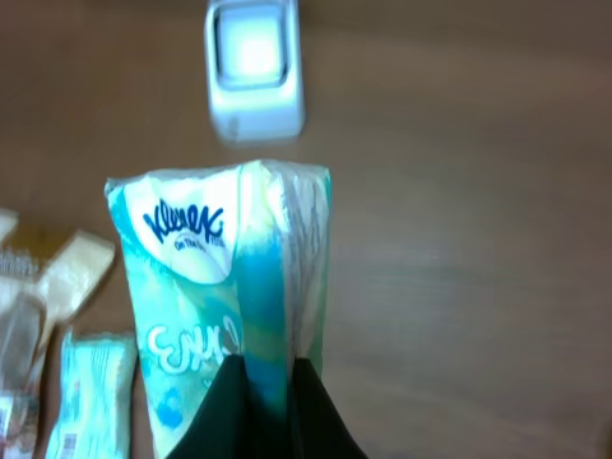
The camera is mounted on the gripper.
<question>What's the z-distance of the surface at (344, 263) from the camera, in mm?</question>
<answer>409mm</answer>
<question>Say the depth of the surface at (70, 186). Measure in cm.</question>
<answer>45.6cm</answer>
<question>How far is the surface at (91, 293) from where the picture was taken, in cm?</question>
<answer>42.0cm</answer>
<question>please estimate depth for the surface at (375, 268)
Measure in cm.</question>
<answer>40.6cm</answer>
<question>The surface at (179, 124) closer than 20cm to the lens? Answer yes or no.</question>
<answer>No</answer>
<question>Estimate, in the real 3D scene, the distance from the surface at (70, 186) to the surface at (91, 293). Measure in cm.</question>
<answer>13.0cm</answer>
